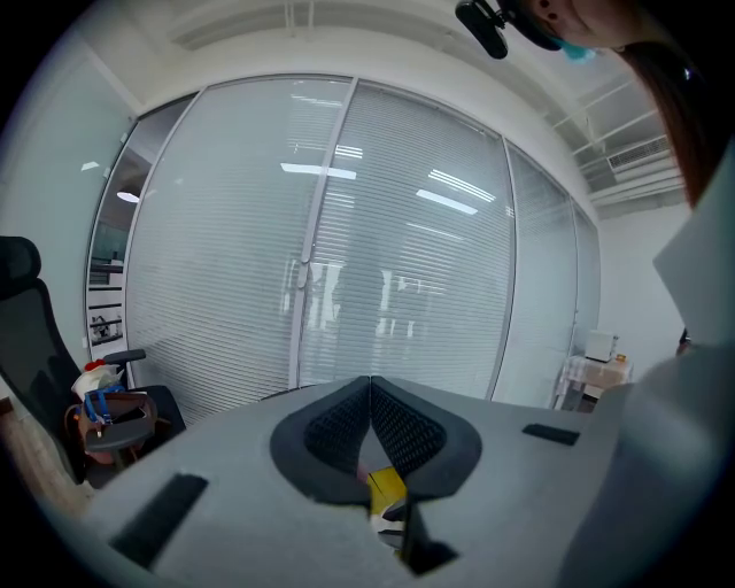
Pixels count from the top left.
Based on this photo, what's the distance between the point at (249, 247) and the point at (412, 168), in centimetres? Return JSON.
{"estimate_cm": 80.1}
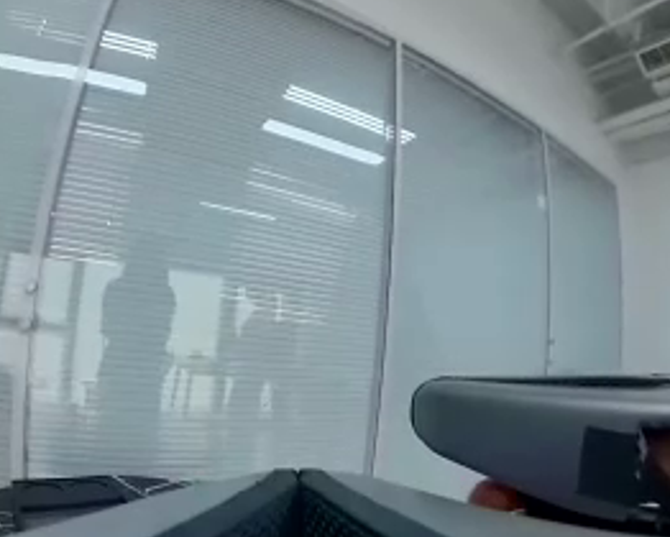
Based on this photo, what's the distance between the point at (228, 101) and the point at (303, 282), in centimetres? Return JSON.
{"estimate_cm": 60.9}
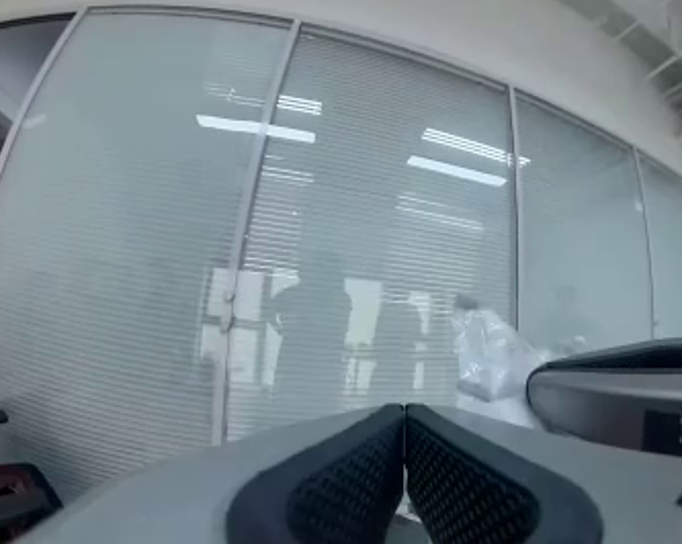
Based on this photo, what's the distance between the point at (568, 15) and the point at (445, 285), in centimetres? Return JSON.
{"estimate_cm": 237.3}
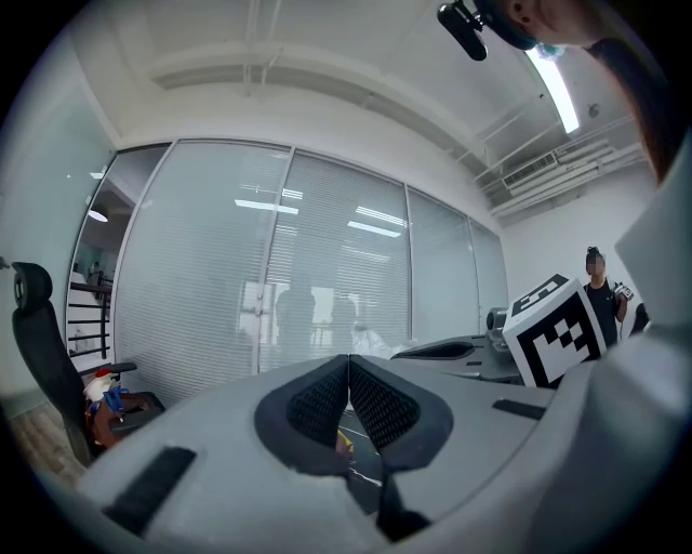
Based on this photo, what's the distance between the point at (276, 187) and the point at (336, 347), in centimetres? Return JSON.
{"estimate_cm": 115.5}
